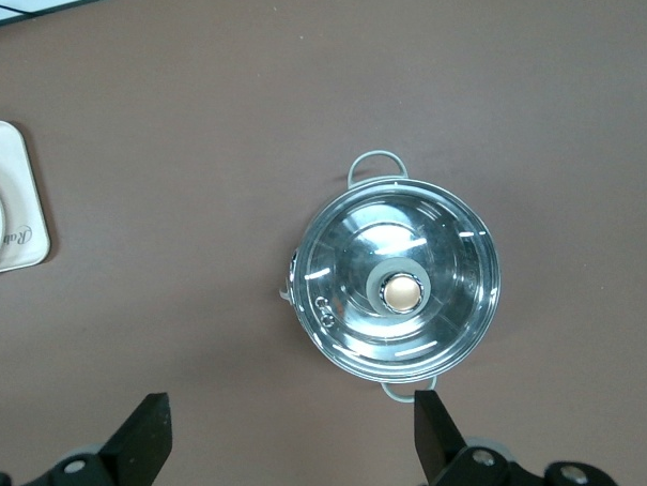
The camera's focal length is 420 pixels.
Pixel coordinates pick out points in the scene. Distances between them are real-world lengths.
The segment joining the point at [253, 19] and the point at [299, 327] has a length of 45.3 cm.
The point at [299, 327] has a depth from the camera of 62.7 cm.
Seen from the camera, the point at [532, 335] lies at a depth of 61.3 cm.
The segment joining the point at [205, 191] and the point at [532, 335] has a length of 53.1 cm.
A straight line from the point at [335, 378] to the point at [549, 110] would be 49.9 cm long.
The picture puts the point at [549, 110] at a depth of 58.7 cm.
